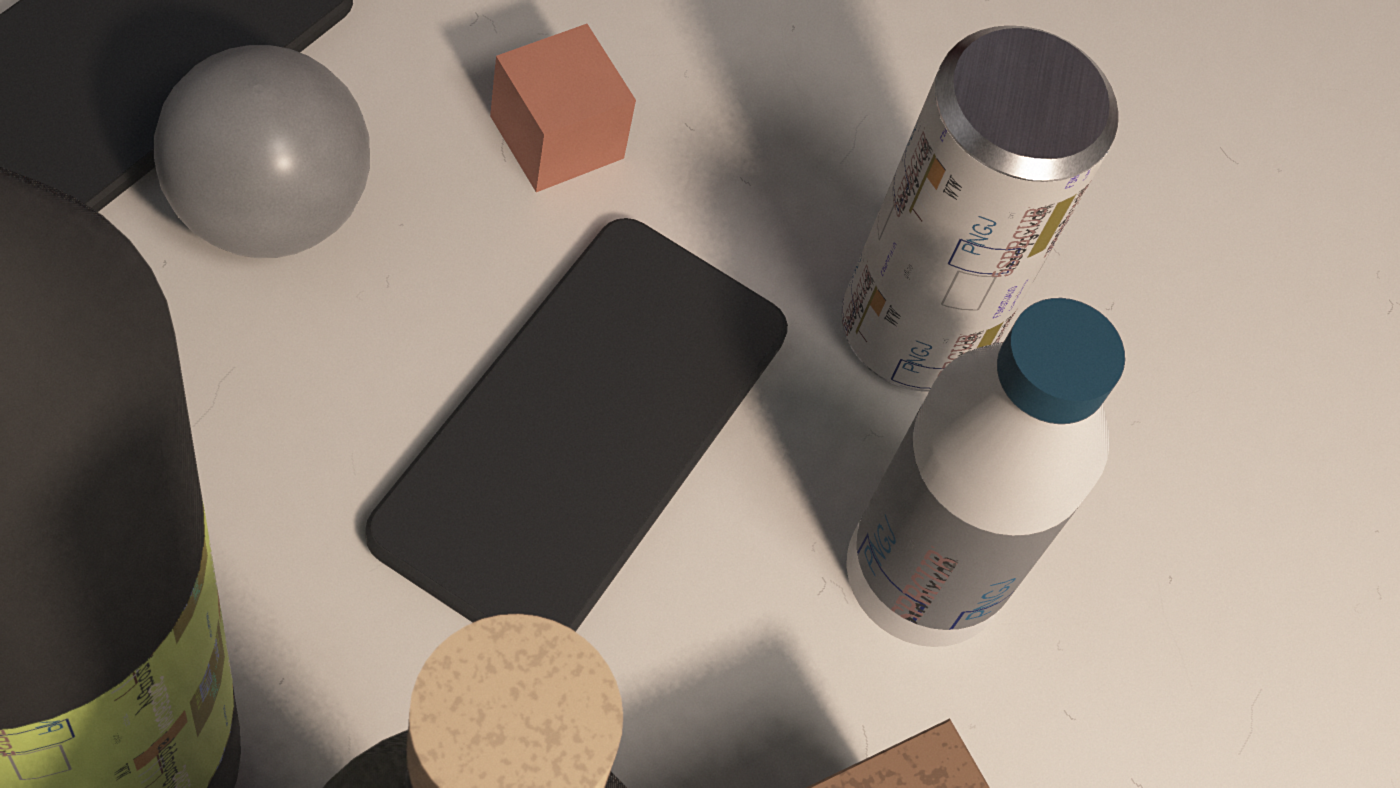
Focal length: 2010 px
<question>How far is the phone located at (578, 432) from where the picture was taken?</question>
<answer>~63.2 centimetres</answer>
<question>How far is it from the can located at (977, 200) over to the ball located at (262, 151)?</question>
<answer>~21.3 centimetres</answer>
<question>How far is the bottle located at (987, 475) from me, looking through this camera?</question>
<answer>~53.1 centimetres</answer>
